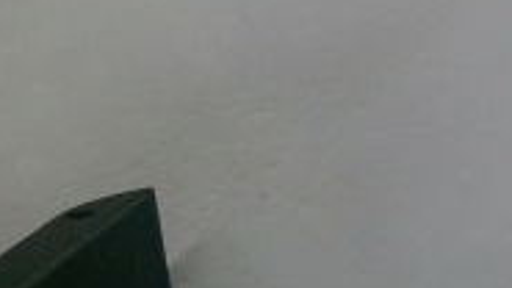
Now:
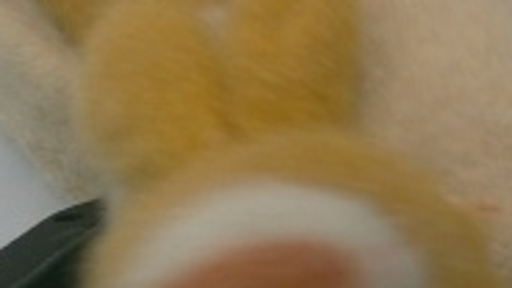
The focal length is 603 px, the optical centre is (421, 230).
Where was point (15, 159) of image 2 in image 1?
out of view
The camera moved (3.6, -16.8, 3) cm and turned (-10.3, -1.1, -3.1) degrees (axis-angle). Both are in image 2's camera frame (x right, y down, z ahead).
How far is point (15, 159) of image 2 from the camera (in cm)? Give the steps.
Same point in image 1: out of view, so can't triangulate
Depth ≈ 9.9 cm
